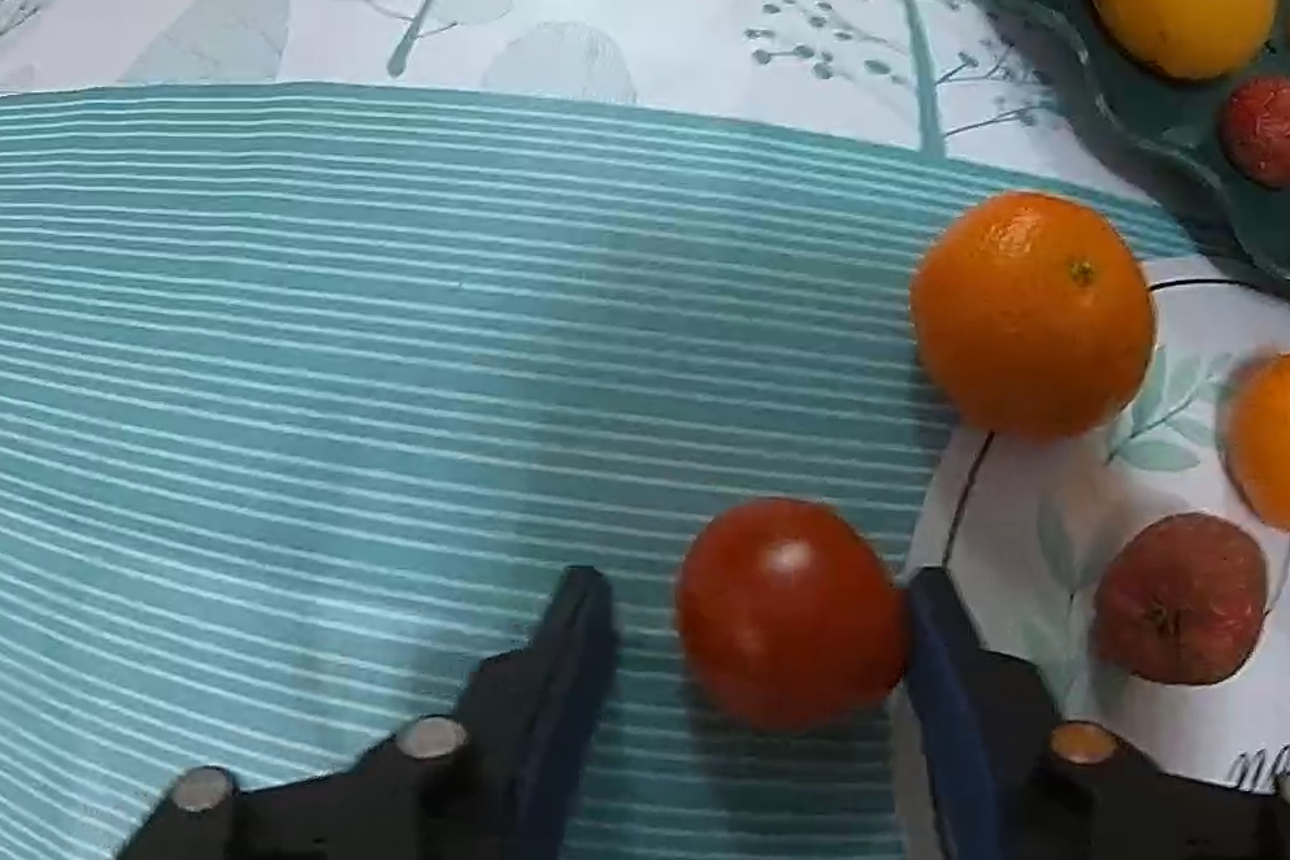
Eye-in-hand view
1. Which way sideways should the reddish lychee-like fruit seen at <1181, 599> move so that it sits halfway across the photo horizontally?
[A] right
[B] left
[B] left
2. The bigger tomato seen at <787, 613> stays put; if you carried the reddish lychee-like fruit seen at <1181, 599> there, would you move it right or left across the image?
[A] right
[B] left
[B] left
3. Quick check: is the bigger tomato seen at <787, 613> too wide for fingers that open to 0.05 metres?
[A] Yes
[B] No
[B] No
